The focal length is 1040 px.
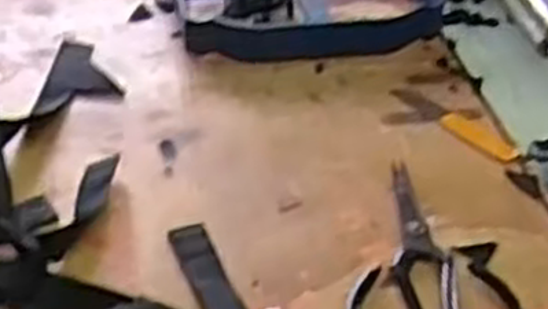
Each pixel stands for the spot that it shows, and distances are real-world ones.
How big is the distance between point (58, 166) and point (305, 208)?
17.7cm

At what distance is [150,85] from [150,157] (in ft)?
0.28

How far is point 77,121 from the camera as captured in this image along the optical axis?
2.510 feet

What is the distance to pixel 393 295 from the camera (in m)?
0.64

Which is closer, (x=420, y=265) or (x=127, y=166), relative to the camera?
(x=420, y=265)

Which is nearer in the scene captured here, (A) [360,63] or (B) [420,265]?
(B) [420,265]

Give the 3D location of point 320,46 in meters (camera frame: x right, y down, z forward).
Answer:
(0.038, -0.089, 0.849)

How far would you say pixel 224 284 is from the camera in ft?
2.10

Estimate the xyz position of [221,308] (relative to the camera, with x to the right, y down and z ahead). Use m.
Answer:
(-0.031, 0.091, 0.623)

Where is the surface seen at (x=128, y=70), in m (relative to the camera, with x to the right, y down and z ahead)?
(-0.115, -0.066, 0.813)

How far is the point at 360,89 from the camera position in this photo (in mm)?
812

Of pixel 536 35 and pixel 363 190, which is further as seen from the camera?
pixel 536 35

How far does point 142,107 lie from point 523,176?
0.932ft

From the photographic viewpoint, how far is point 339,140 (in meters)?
0.76

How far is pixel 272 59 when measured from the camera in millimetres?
840

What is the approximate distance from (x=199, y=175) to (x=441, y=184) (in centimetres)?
17.0

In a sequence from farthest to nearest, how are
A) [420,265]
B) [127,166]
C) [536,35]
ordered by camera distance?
[536,35]
[127,166]
[420,265]

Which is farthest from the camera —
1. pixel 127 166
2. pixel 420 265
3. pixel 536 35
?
pixel 536 35

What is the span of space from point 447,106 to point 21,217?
329 millimetres

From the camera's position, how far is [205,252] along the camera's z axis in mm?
663

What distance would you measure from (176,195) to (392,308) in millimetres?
169

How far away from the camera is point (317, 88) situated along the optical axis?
31.85 inches

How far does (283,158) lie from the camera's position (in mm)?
742
